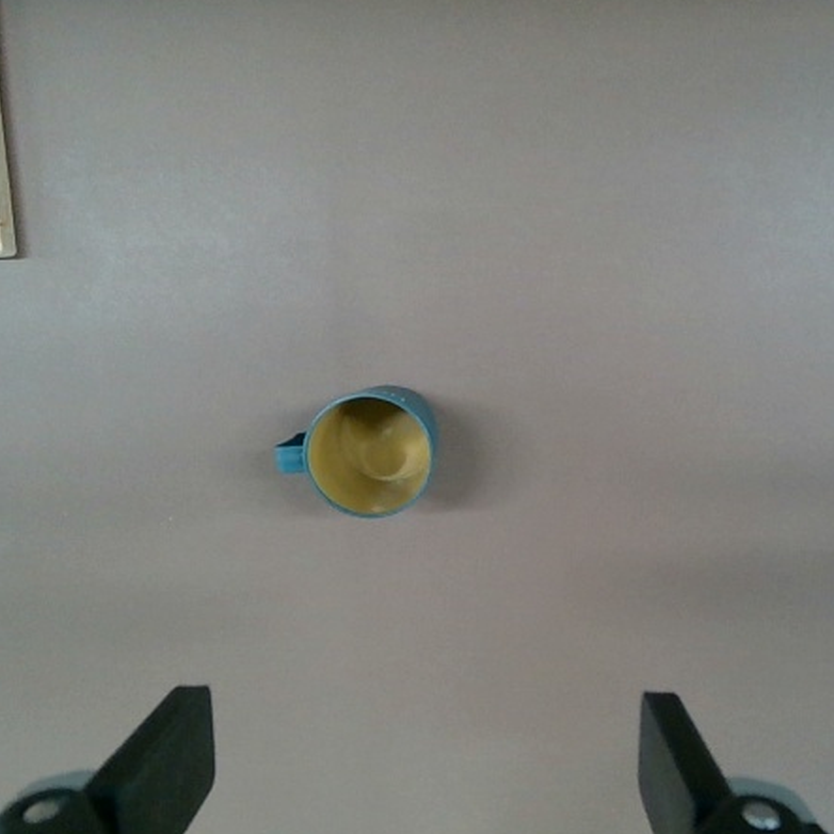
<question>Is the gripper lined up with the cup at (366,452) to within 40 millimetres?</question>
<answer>nope</answer>
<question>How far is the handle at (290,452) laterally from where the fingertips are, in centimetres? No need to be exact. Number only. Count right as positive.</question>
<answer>-11</answer>
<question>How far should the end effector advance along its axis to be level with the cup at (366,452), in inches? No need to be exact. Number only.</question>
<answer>16</answer>
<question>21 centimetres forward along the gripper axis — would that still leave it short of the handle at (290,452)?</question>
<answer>yep</answer>
